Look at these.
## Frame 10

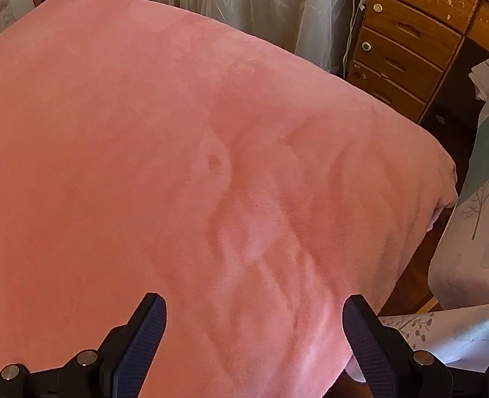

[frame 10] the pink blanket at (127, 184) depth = 34.5 cm
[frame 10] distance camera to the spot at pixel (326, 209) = 31.7 cm
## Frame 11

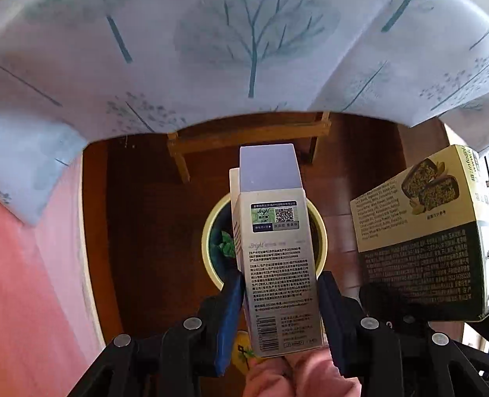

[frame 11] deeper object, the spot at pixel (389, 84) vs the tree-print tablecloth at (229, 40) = The spot at pixel (389, 84)
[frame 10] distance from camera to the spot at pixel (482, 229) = 20.3 cm
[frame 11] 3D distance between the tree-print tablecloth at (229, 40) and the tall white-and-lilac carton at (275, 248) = 11.4 cm
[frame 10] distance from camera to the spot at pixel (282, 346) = 25.4 cm
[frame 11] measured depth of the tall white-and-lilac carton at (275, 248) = 11.2 cm
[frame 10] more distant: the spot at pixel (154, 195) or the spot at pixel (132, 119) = The spot at pixel (132, 119)
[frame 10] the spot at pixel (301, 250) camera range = 29.7 cm
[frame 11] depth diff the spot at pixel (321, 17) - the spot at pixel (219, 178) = -65.0 cm
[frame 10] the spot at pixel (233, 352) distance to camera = 25.1 cm
